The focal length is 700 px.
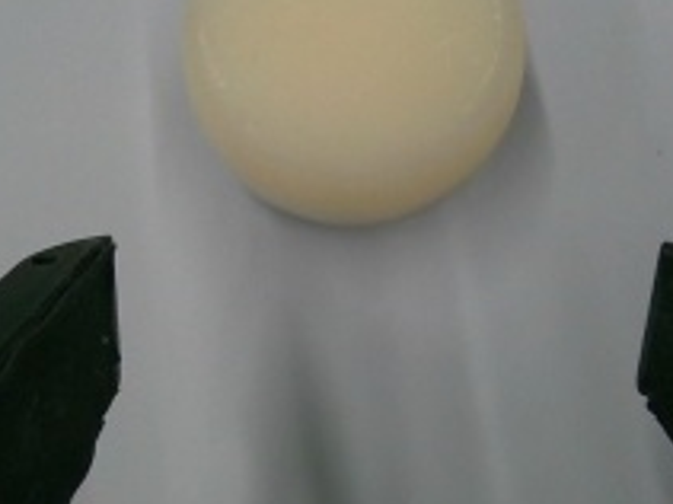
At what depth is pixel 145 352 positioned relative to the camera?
5.79 inches

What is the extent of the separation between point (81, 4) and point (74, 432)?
121 mm

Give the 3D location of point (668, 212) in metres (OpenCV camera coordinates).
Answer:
(0.073, -0.009, 0.154)

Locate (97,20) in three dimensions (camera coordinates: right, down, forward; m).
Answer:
(-0.058, -0.056, 0.162)

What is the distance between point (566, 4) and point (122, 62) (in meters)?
0.106

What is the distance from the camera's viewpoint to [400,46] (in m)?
0.119

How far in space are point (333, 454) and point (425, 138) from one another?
2.67 inches

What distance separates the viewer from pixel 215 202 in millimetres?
154

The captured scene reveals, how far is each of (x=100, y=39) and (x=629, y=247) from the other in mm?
130

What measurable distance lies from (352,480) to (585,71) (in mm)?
105

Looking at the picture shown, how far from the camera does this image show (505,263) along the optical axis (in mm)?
152

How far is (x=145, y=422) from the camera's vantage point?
0.144 meters

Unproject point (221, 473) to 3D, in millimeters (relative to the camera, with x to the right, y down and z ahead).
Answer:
(-24, 45, 143)

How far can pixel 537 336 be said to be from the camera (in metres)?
0.149

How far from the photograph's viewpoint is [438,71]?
0.119 meters

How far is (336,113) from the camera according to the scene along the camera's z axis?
0.383ft

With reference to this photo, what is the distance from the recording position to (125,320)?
148 mm

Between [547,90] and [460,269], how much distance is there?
0.047 m
